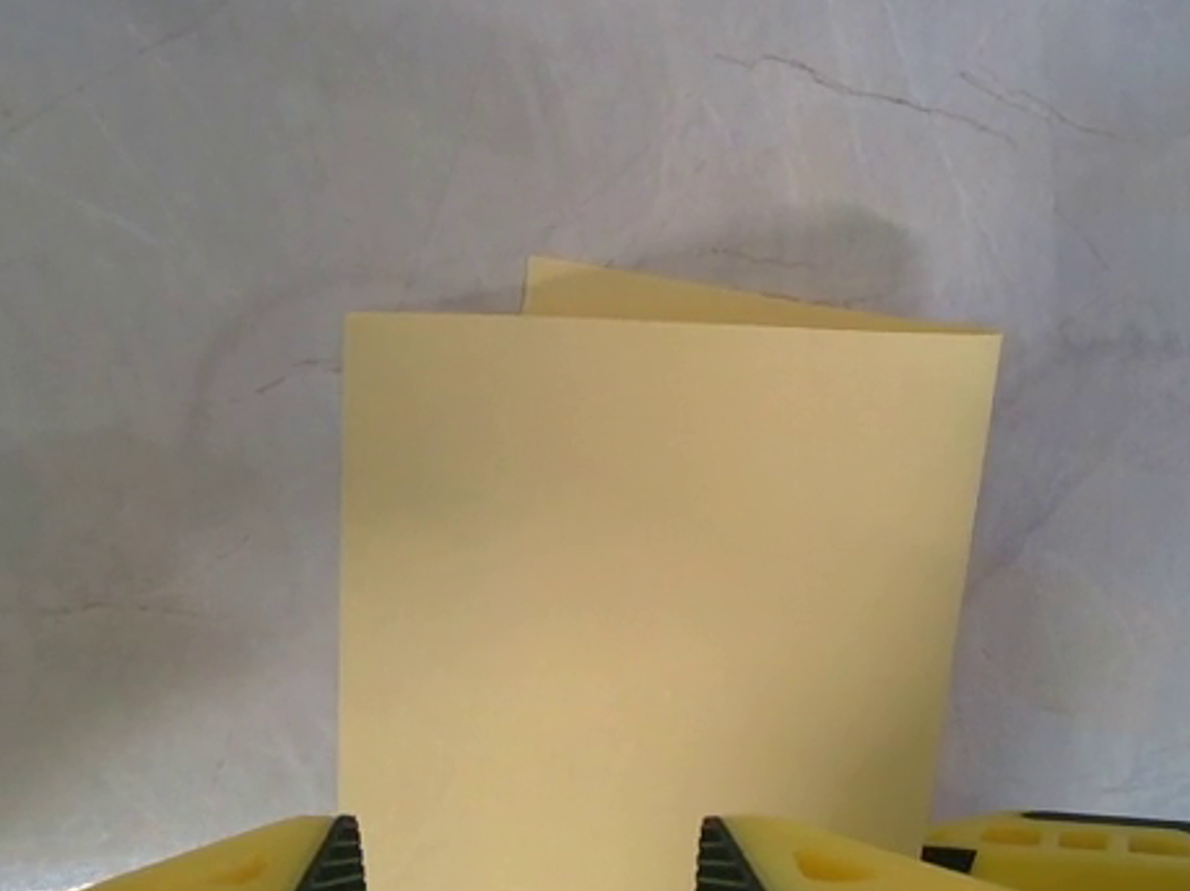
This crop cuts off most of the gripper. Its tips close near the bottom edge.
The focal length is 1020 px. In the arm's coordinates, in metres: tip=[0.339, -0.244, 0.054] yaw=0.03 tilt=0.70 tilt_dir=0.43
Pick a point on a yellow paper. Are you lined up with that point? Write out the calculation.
Yellow paper: pixel (658, 554)
Going straight down, the gripper lands at: (349, 737)
Gap right in the image ~ 0.045 m
Gap up in the image ~ 0.016 m
Image right, in the arm's axes = (cos(yaw), sin(yaw)) = (cos(0.03), sin(0.03)) = (1.000, 0.030)
Image up, in the arm's axes = (-sin(yaw), cos(yaw)) = (-0.030, 1.000)
Move = gap right * image right + gap up * image up = 0.045 * (1.000, 0.030) + 0.016 * (-0.030, 1.000) = (0.045, 0.017) m
Target = tip + move = (0.339, -0.244) + (0.045, 0.017) = (0.384, -0.227) m
Length of the move = sqrt(0.045**2 + 0.017**2) = 0.048 m
Lined up (within 0.02 m)? 0.048 >= 0.02, so no
